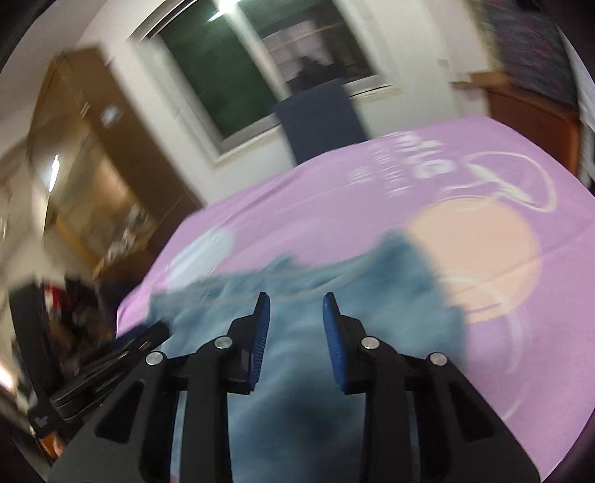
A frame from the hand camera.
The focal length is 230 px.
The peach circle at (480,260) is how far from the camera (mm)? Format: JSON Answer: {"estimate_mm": 155}
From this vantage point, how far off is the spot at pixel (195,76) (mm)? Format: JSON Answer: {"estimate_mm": 1002}
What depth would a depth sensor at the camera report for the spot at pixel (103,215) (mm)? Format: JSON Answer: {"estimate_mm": 1472}
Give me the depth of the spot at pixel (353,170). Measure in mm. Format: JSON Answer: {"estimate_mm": 371}
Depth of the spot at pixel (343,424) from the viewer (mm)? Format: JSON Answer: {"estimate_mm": 98}
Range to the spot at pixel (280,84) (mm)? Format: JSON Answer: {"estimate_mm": 985}
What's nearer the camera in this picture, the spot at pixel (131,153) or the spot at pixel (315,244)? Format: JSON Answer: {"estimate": "spot at pixel (315,244)"}
